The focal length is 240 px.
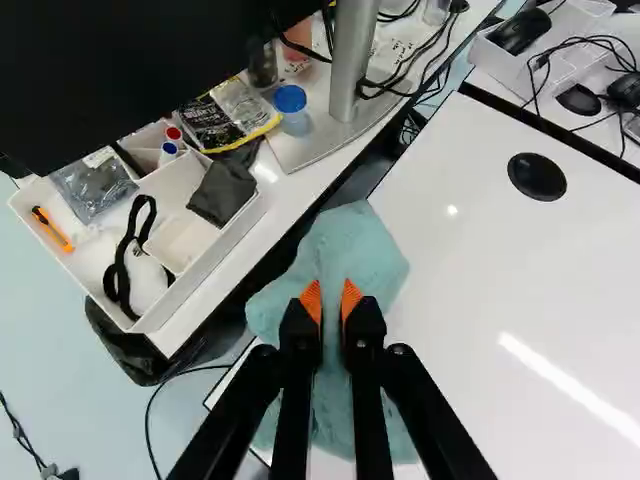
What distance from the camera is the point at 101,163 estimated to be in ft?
1.18

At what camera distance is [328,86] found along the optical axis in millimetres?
466

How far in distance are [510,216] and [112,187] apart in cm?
57.9

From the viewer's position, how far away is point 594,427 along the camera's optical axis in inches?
8.93

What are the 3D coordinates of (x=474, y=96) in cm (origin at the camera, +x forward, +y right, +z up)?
(42.6, 26.4, 27.5)

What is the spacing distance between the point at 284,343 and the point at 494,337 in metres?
0.25

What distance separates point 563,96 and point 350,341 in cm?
58.3

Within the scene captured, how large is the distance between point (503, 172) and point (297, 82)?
0.41 metres

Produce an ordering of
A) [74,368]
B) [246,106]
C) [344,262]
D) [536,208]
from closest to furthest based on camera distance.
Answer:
[344,262] → [536,208] → [246,106] → [74,368]

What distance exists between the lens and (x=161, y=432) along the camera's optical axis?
77.6cm

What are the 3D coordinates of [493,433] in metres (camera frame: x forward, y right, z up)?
(0.223, 0.158, -0.176)

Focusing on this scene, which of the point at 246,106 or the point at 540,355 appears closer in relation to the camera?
the point at 540,355

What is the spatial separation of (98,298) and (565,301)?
56.8 centimetres

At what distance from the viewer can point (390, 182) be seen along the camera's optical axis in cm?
34.2

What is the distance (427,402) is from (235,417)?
78 millimetres

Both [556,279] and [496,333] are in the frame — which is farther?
[556,279]

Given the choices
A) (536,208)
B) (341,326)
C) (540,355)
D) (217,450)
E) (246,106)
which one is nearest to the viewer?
(217,450)

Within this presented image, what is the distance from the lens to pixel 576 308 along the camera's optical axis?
0.27m

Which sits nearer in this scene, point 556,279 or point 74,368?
point 556,279

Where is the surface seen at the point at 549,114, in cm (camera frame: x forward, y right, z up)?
(39.0, 37.1, 22.6)

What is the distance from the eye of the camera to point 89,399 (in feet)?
2.64

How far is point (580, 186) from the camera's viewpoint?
0.34m

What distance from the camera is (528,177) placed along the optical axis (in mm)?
347
